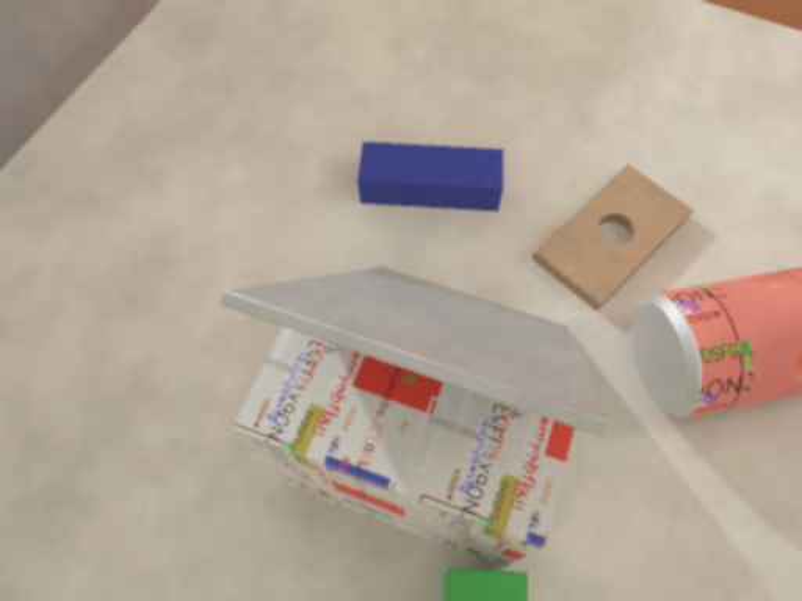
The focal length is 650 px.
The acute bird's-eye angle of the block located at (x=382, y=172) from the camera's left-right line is 4 degrees.
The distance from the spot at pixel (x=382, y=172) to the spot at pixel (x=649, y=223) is 16.8 cm.
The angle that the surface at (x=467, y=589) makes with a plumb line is 90 degrees.
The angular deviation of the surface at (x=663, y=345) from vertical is 0 degrees.
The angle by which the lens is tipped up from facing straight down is 26 degrees.
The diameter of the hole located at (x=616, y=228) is 2.3 cm.
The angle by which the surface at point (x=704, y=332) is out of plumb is 85 degrees.
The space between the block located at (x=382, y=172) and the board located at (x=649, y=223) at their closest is 3.8 cm.
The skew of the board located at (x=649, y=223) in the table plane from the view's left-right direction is 44 degrees.
